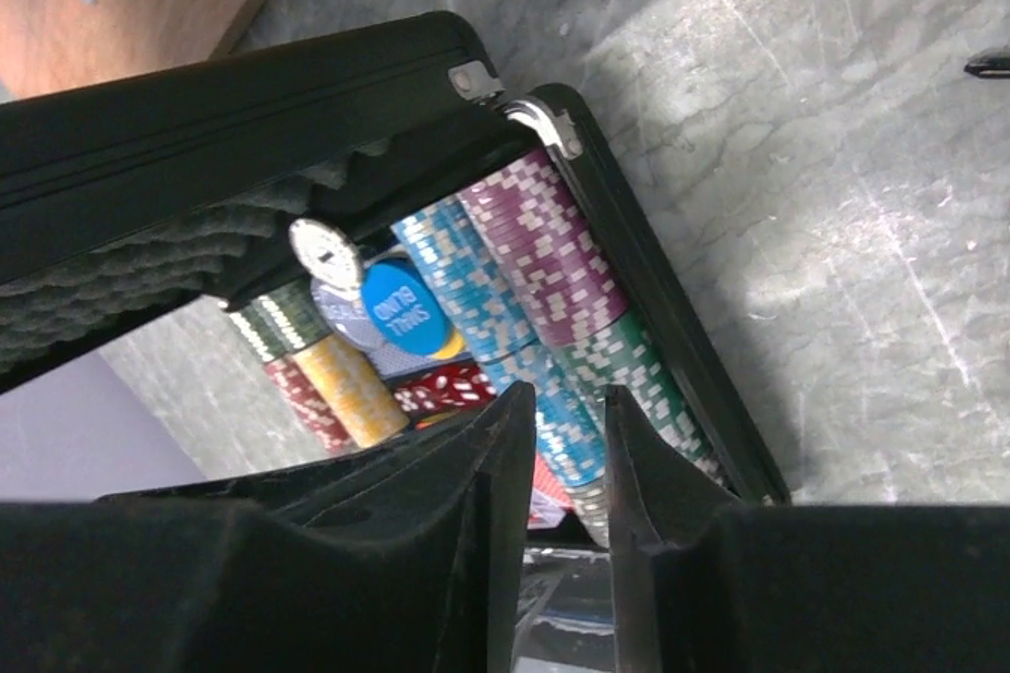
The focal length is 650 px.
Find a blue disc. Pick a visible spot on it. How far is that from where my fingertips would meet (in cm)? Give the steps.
Where the fingertips would meet: pixel (568, 392), depth ≈ 14.9 cm
Blue disc: pixel (402, 306), depth ≈ 29.7 cm
Forward = object depth − fingertip depth = 29.7 − 14.9 = 14.8 cm
Right of the fingertips ≈ -8.2 cm
Down from the fingertips ≈ -2.0 cm
Straight-line distance = √(forward² + right² + down²) = √(14.8² + (-8.2)² + (-2.0)²) = 17.0 cm
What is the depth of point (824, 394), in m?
0.256
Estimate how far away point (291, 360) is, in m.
0.383
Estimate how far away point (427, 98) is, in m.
0.178
